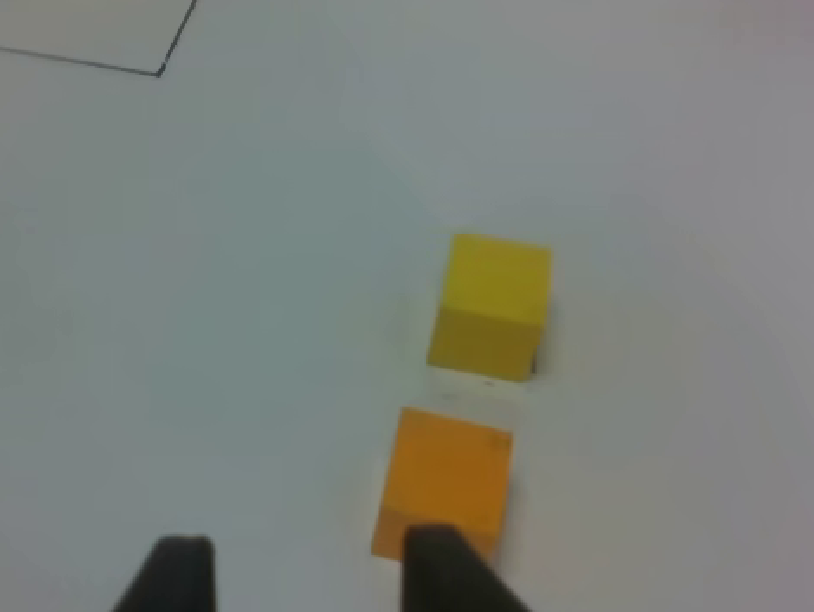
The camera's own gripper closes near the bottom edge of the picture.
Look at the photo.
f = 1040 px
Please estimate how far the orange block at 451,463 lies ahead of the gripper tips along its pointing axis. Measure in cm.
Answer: 21.8
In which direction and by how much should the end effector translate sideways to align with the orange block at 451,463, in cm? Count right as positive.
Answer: 6.4
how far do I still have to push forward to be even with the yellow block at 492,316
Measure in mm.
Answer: 273
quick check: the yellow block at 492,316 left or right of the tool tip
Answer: right
